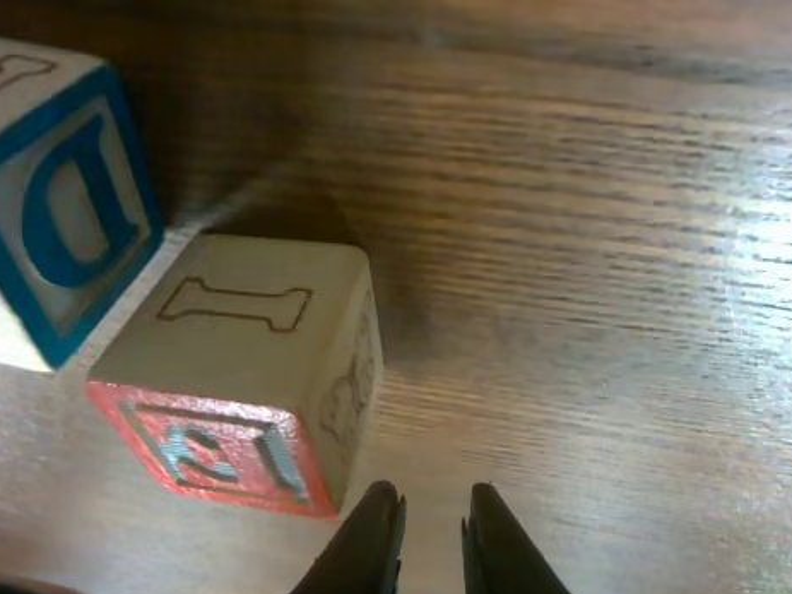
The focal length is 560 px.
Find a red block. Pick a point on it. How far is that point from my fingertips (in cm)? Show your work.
Where the fingertips would meet: at (428, 510), depth ≈ 9.5 cm
Red block: at (238, 411), depth ≈ 6.6 cm
Ahead = object depth - fingertip depth = 6.6 - 9.5 = -2.9 cm
Right of the fingertips ≈ -2.3 cm
Down from the fingertips ≈ -2.2 cm
Total distance = √(ahead² + right² + down²) = √((-2.9)² + (-2.3)² + (-2.2)²) = 4.3 cm
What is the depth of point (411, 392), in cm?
11.0
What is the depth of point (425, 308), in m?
0.093
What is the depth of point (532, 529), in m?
0.142
